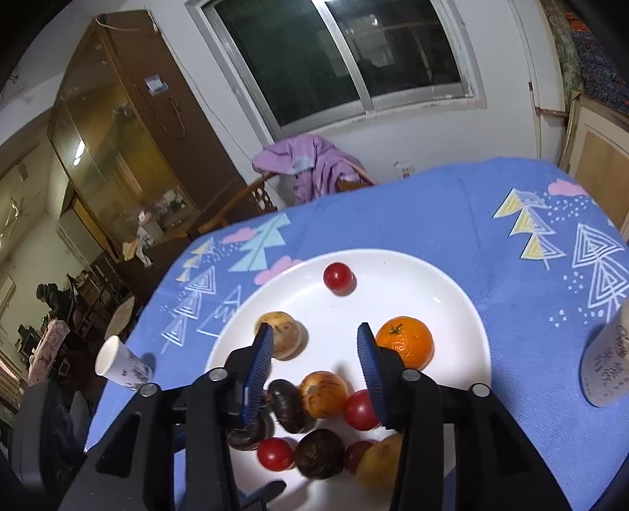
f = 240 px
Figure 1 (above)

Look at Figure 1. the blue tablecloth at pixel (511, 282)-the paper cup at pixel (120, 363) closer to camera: the blue tablecloth
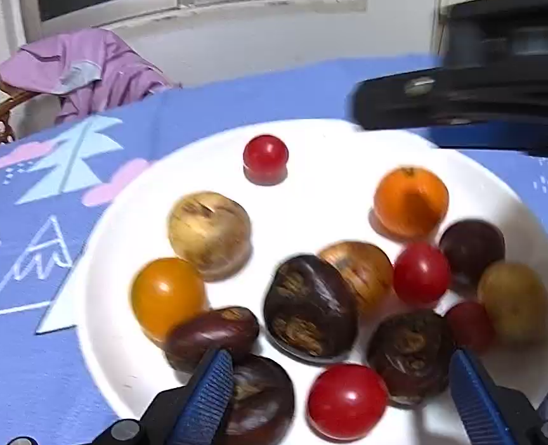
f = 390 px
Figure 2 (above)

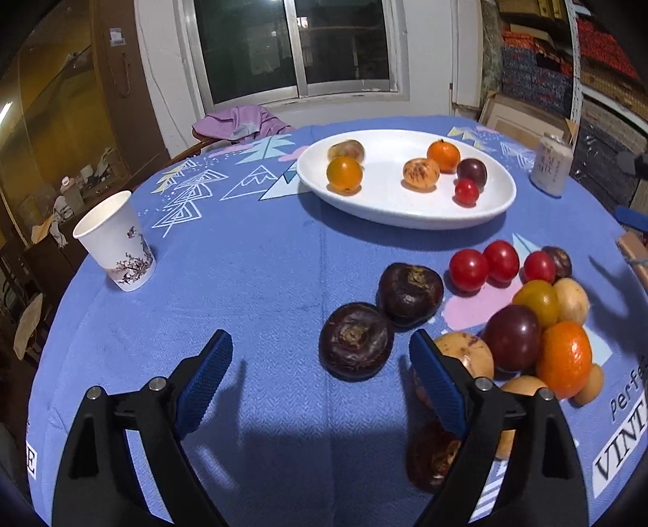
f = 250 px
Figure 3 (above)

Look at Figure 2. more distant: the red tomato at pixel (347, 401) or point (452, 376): the red tomato at pixel (347, 401)
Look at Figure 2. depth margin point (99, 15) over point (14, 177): 76.5 cm
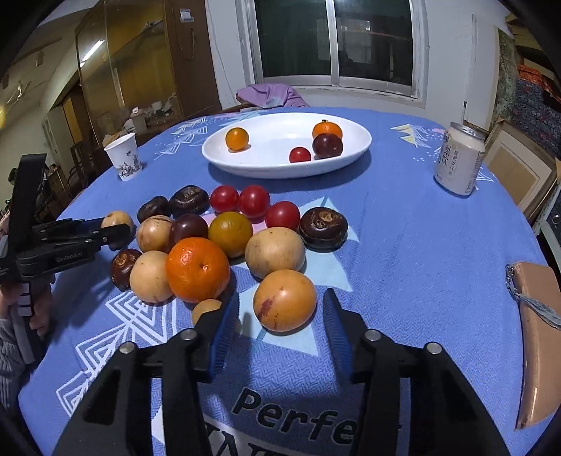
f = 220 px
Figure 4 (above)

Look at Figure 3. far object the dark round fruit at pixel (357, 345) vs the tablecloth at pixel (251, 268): the tablecloth
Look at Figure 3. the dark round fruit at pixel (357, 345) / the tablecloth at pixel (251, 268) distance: 11.8 cm
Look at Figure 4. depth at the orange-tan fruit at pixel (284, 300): 12.0 cm
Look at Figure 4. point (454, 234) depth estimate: 17.4 cm
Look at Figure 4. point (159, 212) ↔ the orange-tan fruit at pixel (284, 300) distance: 18.3 cm
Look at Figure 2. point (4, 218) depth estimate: 28.7 cm
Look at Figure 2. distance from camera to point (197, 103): 39.9 cm
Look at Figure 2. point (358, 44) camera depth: 126.0 cm
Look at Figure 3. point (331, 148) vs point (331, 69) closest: point (331, 148)
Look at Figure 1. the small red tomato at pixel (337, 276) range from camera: 24.7 cm
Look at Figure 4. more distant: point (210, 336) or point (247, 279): point (247, 279)
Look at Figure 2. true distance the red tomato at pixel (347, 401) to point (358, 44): 135.6 cm
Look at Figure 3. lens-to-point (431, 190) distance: 25.0 cm
